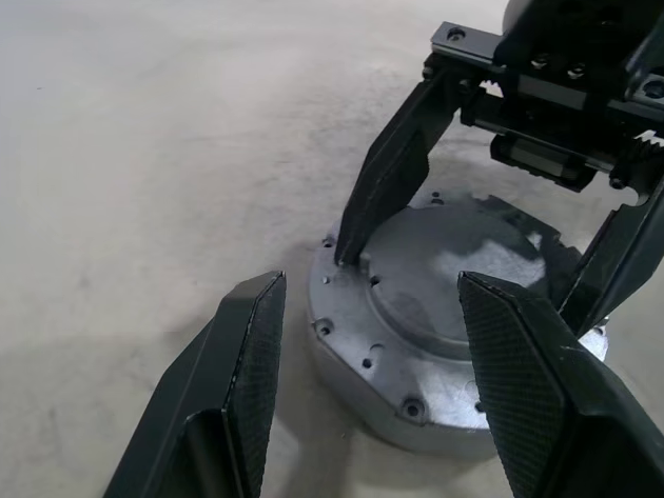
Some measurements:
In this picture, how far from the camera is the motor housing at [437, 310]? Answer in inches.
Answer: 5.2 in
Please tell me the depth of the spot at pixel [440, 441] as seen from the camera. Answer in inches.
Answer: 4.7 in
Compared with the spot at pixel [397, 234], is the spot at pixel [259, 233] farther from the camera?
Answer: Yes
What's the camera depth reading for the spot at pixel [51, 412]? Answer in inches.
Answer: 5.3 in
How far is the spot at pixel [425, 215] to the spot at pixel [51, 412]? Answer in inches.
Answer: 5.7 in
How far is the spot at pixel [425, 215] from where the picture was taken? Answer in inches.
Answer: 6.2 in
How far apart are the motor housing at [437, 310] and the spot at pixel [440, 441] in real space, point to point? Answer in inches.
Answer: 1.5 in
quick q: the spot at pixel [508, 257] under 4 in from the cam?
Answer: No
